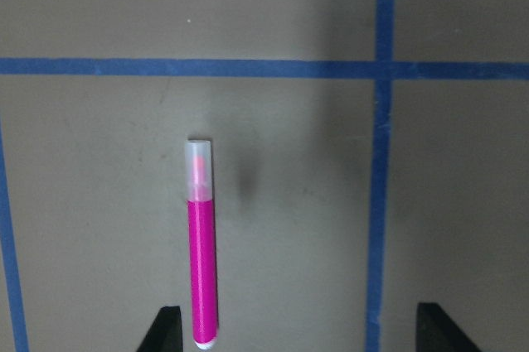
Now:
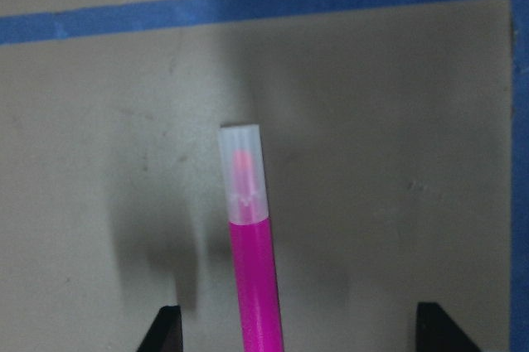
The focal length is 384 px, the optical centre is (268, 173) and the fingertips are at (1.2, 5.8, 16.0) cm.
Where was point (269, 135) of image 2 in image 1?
[219, 148]
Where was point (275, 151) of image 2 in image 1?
[222, 159]
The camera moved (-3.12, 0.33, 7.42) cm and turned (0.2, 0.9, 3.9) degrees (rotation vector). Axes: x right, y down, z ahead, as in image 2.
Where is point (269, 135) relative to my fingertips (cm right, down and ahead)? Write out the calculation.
Match in image 1: (219, 148)
Lens distortion: small
With the camera's turn undone = (219, 148) rotated by (-0.2, -0.9, -3.9) degrees = (211, 153)
Shift in x = 211 - 269 = -58 px
Pixels from centre = 211 - 268 = -57 px
Depth = (focal length * move right - pixels from centre * move ahead) / shift = (384 * (-3.12) - (-57) * 7.42) / (-58) = (-1198.08 - (-422.94)) / (-58) = -775.14 / (-58) = 13.4 cm
Right of the camera = (x - centre x) * depth / focal length = (269 - 268) * 13.4 / 384 = 0.0 cm
Down from the camera = (y - centre y) * depth / focal length = (135 - 173) * 13.4 / 384 = -1.3 cm
Offset = (right, down, depth) - fingertips = (0.0, -1.3, 13.4) - (1.2, 5.8, 16.0) = (-1.2, -7.1, -2.6) cm
Would the fingertips close on that exact spot? no
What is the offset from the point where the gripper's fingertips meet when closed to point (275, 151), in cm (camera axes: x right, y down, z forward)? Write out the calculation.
Match in image 1: (222, 159)
Lens distortion: small
With the camera's turn undone = (222, 159) rotated by (-0.2, -0.9, -3.9) degrees = (215, 164)
Shift in x = 215 - 275 = -60 px
Pixels from centre = 215 - 268 = -53 px
Depth = (focal length * move right - pixels from centre * move ahead) / shift = (384 * (-3.12) - (-53) * 7.42) / (-60) = (-1198.08 - (-393.26)) / (-60) = -804.82 / (-60) = 13.4 cm
Right of the camera = (x - centre x) * depth / focal length = (275 - 268) * 13.4 / 384 = 0.2 cm
Down from the camera = (y - centre y) * depth / focal length = (151 - 173) * 13.4 / 384 = -0.8 cm
Offset = (right, down, depth) - fingertips = (0.2, -0.8, 13.4) - (1.2, 5.8, 16.0) = (-1.0, -6.6, -2.6) cm
Would the fingertips close on that exact spot? no
